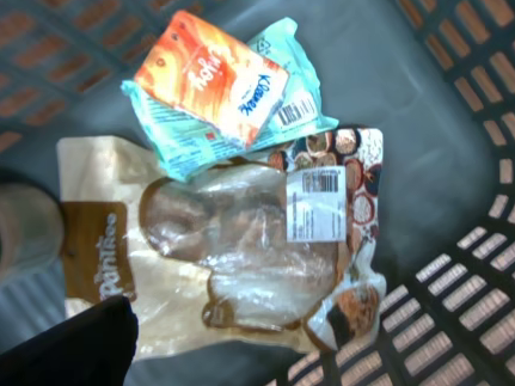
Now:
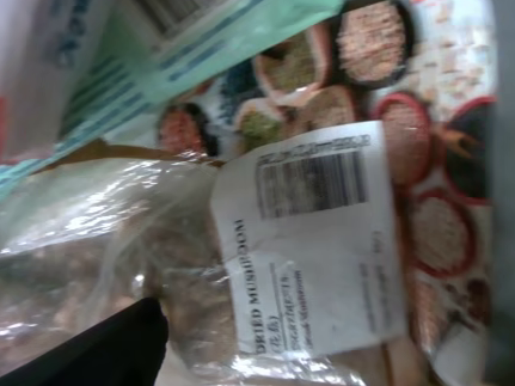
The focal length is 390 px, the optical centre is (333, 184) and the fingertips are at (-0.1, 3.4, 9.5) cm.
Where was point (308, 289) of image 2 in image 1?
[315, 218]
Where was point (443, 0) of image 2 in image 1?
[369, 131]
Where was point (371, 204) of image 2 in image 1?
[337, 192]
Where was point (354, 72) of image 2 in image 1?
[338, 149]
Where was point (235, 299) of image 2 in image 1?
[287, 219]
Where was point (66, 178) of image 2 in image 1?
[230, 169]
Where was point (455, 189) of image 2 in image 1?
[368, 192]
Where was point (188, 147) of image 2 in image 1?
[277, 164]
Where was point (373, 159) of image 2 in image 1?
[341, 178]
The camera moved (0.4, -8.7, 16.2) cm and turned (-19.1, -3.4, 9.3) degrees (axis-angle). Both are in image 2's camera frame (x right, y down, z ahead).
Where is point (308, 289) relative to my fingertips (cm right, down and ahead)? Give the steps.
Match in image 1: (315, 218)
Lens distortion: small
With the camera's turn undone = (315, 218) rotated by (19.1, 3.4, -9.3) degrees = (333, 87)
Shift in y = 87 − 289 = -202 px
Pixels from centre = 87 − 184 = -97 px
Depth = (focal length × move down − pixels from centre × move ahead) / shift = (390 × (-8.7) − (-97) × 16.2) / (-202) = (-3393 − (-1571.4)) / (-202) = -1821.6 / (-202) = 9.0 cm
Right of the camera = (x − centre x) × depth / focal length = (308 − 333) × 9.0 / 390 = -0.6 cm
Down from the camera = (y − centre y) × depth / focal length = (289 − 184) × 9.0 / 390 = 2.4 cm
From the fingertips = (right, down, depth) − fingertips = (-0.6, 2.4, 9.0) − (-0.1, 3.4, 9.5) = (-0.5, -1.0, -0.5) cm
Between the fingers? maybe
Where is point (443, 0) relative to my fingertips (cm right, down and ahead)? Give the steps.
Match in image 1: (369, 131)
Lens distortion: small
With the camera's turn undone = (369, 131) rotated by (19.1, 3.4, -9.3) degrees = (376, -22)
Shift in x = 376 − 443 = -67 px
Pixels from centre = 376 − 333 = 43 px
Depth = (focal length × move right − pixels from centre × move ahead) / shift = (390 × 0.4 − 43 × 16.2) / (-67) = (156 − 696.6) / (-67) = -540.6 / (-67) = 8.1 cm
Right of the camera = (x − centre x) × depth / focal length = (443 − 333) × 8.1 / 390 = 2.3 cm
Down from the camera = (y − centre y) × depth / focal length = (0 − 184) × 8.1 / 390 = -3.8 cm
From the fingertips = (right, down, depth) − fingertips = (2.3, -3.8, 8.1) − (-0.1, 3.4, 9.5) = (2.4, -7.2, -1.4) cm
Between the fingers? no
